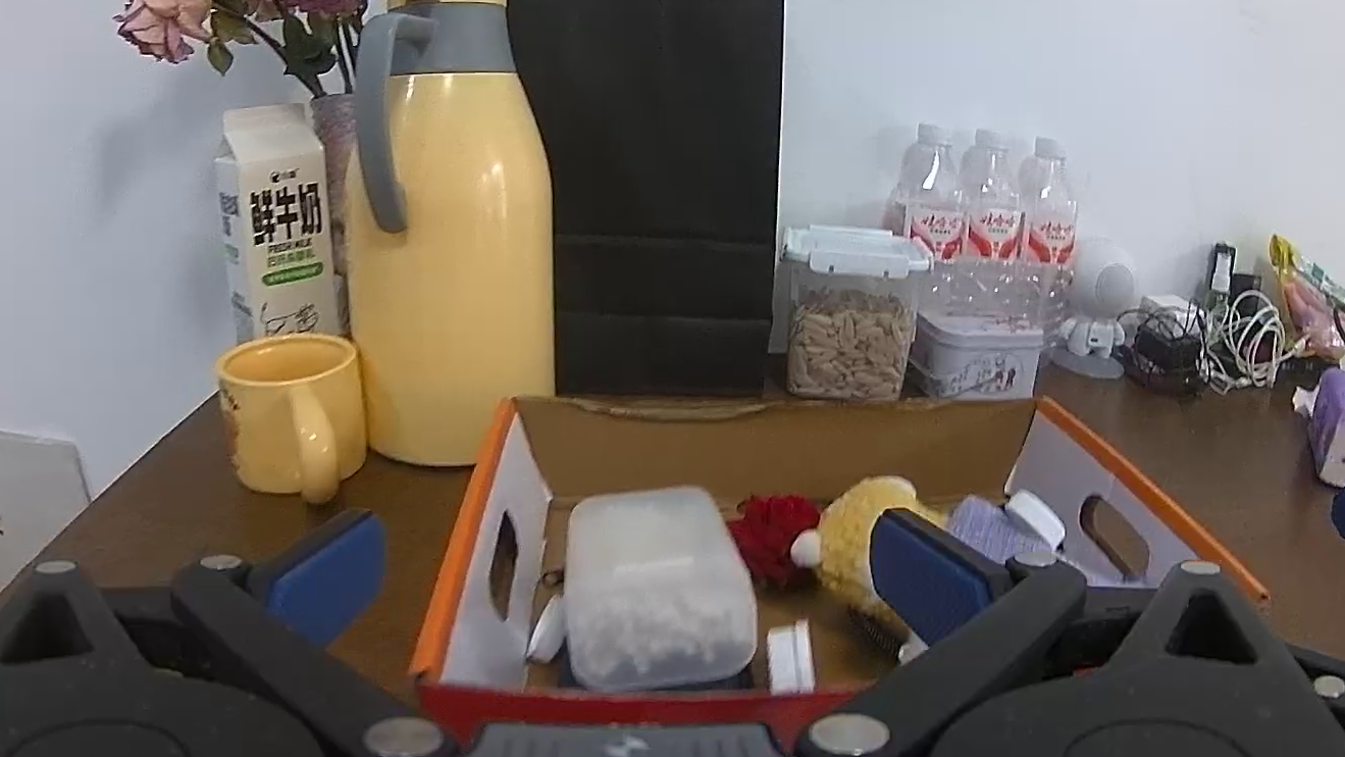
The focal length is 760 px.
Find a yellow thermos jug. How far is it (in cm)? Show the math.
Location: (450, 238)
Edge pixels: (345, 220), (550, 218)
Apparent size = √((550 - 345)² + (220 - 218)²) = 205 px
Actual size ≈ 13.1 cm
Distance = focal length · actual size / apparent size = 760 · 13.1 / 205 = 48.6 cm
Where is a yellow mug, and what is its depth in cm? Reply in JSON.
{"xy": [291, 394], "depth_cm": 41.2}
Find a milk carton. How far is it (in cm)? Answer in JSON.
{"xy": [268, 163], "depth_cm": 50.4}
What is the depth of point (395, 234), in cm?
43.3
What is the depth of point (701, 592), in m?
0.249
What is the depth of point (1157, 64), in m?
0.632
